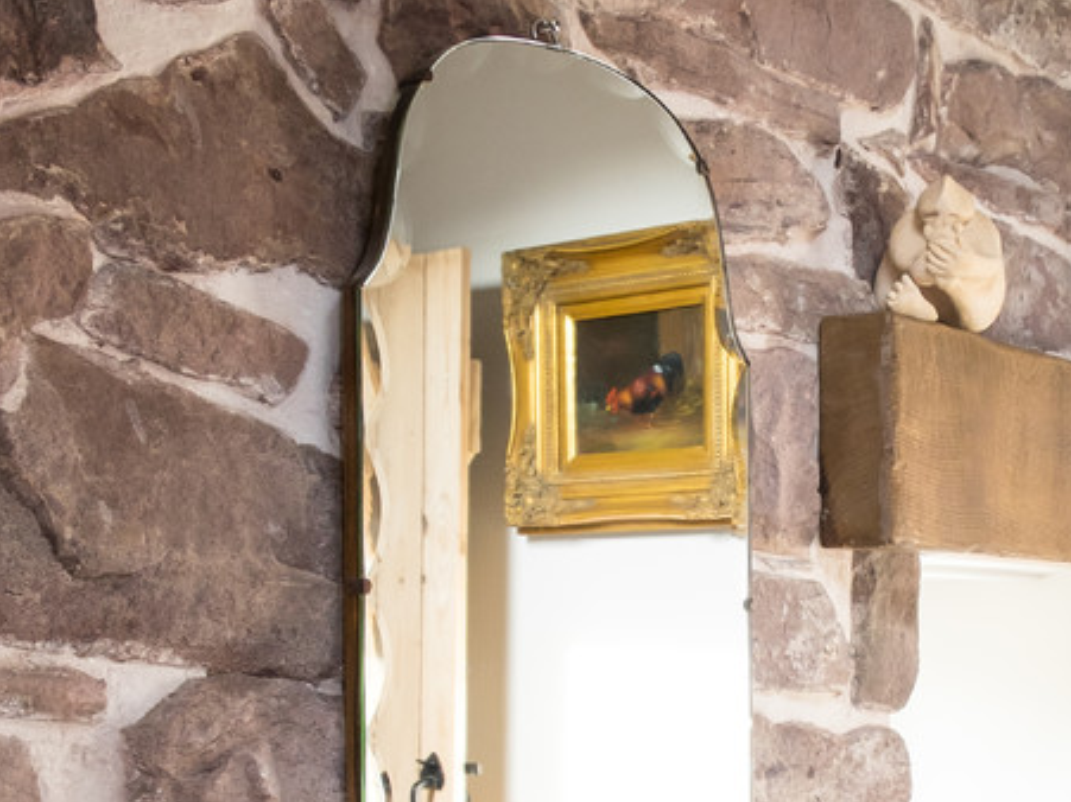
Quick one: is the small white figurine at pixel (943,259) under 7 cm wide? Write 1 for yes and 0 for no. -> 0
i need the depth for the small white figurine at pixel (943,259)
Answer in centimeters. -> 261.5 cm
